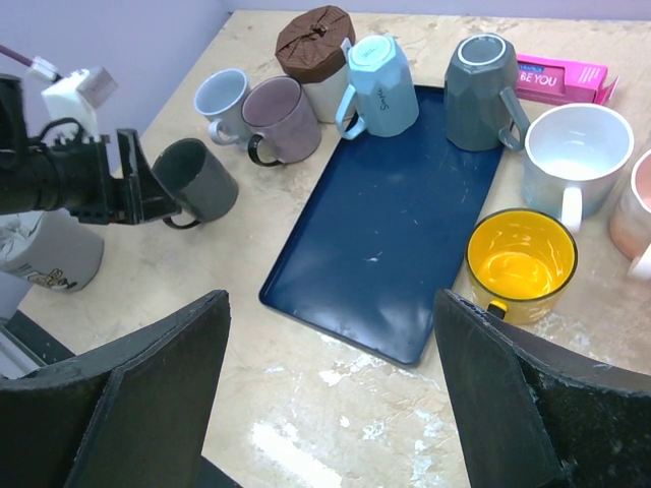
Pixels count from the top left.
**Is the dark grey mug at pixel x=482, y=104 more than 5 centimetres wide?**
Yes

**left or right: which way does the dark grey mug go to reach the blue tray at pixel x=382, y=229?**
Left

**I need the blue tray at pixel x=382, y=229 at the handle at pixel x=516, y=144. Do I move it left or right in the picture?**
Right

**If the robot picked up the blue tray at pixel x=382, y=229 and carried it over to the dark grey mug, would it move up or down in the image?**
Up

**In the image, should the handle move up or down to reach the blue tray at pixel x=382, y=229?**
Down

